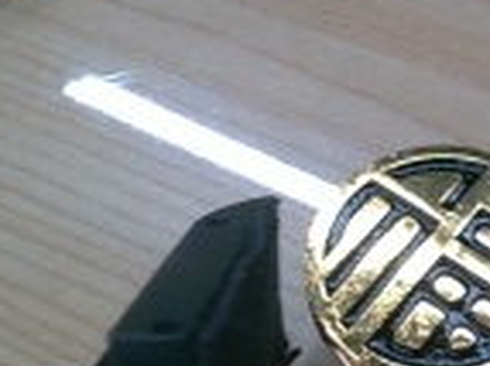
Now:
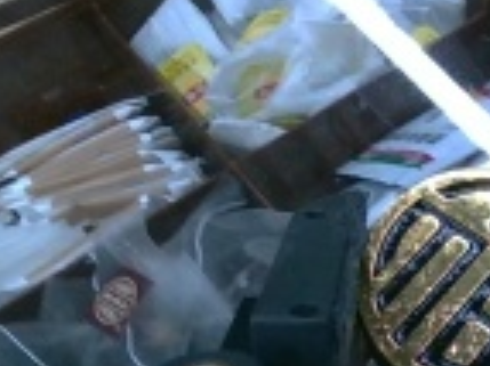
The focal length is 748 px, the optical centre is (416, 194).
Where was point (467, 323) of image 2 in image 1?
moved
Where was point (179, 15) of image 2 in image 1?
out of view
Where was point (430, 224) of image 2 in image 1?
moved
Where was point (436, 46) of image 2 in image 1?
out of view
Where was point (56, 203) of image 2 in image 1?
out of view
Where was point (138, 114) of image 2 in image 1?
out of view
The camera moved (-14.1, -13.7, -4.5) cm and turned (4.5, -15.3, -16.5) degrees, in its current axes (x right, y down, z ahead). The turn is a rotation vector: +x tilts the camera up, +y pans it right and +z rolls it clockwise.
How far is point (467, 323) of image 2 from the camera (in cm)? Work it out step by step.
In image 1: it moved, so can't triangulate
Depth by eye ≈ 9.1 cm
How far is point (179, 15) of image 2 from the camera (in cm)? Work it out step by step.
In image 1: out of view, so can't triangulate
Depth by eye ≈ 33.1 cm
